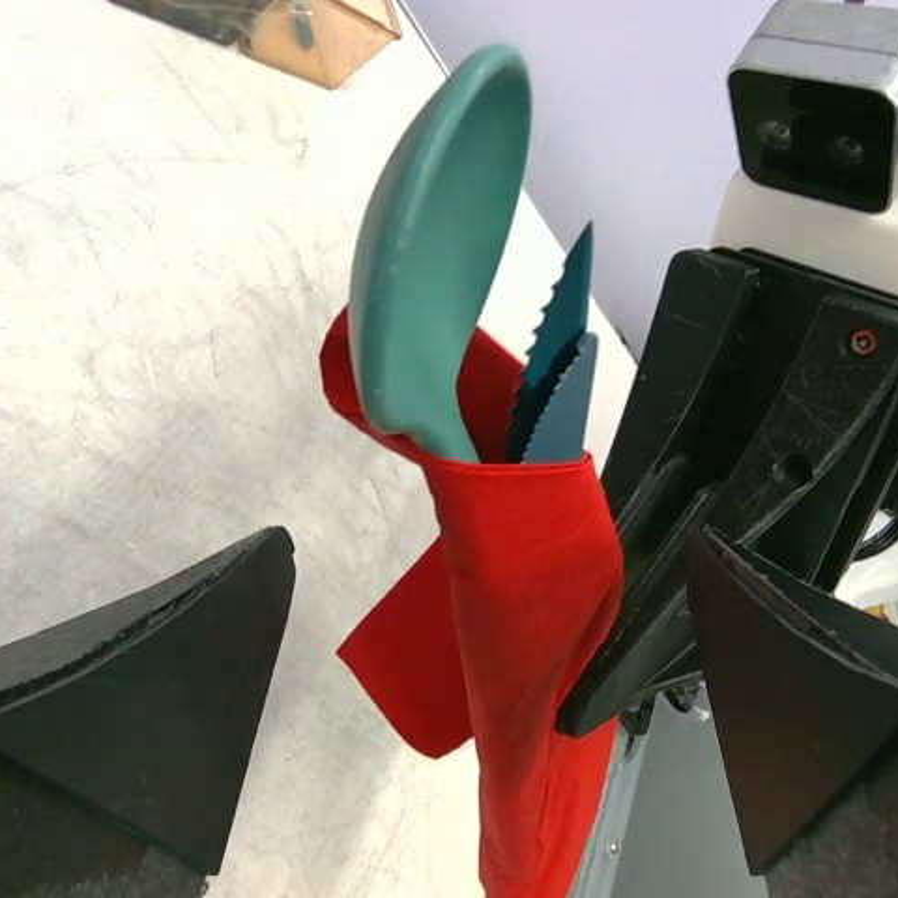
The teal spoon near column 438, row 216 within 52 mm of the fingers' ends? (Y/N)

N

